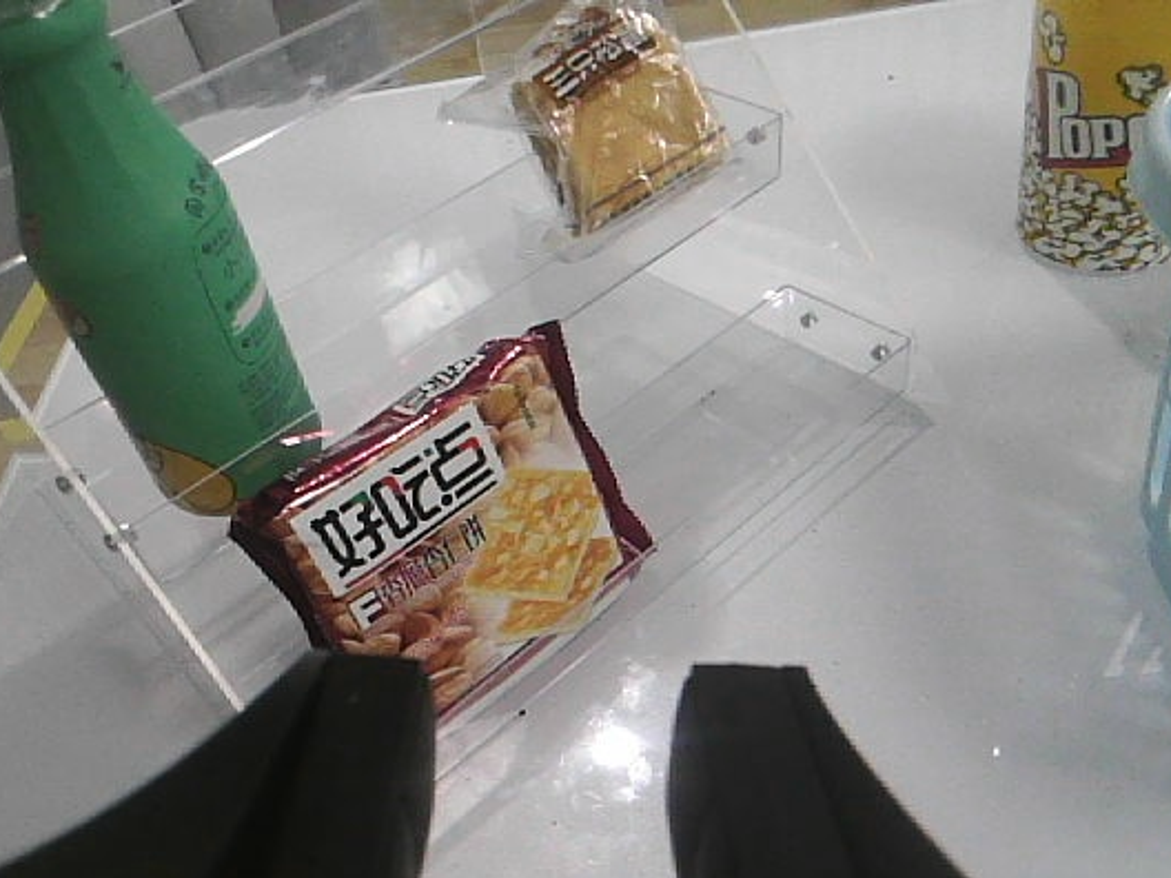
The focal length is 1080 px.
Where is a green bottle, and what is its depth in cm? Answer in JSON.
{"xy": [140, 256], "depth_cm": 33.5}
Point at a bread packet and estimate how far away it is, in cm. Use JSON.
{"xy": [464, 531], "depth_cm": 41.0}
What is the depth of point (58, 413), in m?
0.640
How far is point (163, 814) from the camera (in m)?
0.080
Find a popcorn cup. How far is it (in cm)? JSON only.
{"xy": [1105, 54], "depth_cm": 50.3}
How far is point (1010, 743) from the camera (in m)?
0.408
